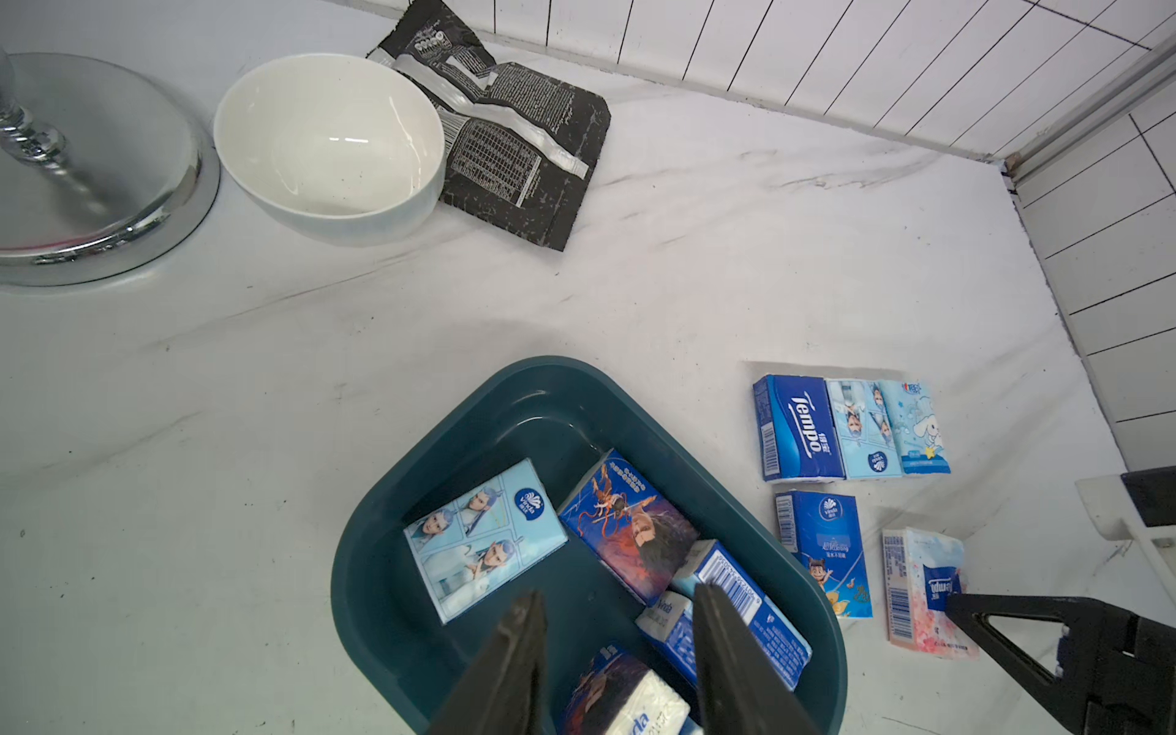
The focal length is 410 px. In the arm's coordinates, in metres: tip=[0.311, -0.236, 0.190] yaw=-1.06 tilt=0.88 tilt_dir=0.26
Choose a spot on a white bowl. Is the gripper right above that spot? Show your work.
White bowl: pixel (328, 136)
Spot straight below the gripper: (532, 568)
Offset right in the picture ≈ -0.154 m
Offset up in the picture ≈ 0.253 m
Picture right, in the arm's axes = (cos(yaw), sin(yaw)) = (cos(-1.06), sin(-1.06)) = (0.489, -0.872)
Picture up, in the arm's axes = (-sin(yaw), cos(yaw)) = (0.872, 0.489)
Move = offset right × picture right + offset up × picture up = -0.154 × (0.489, -0.872) + 0.253 × (0.872, 0.489) = (0.145, 0.258) m
Goal = tip + move = (0.311, -0.236) + (0.145, 0.258) = (0.456, 0.022) m
Distance to move = √(0.145² + 0.258²) = 0.296 m
Lined up (within 0.02 m)? 0.296 ≥ 0.02, so no
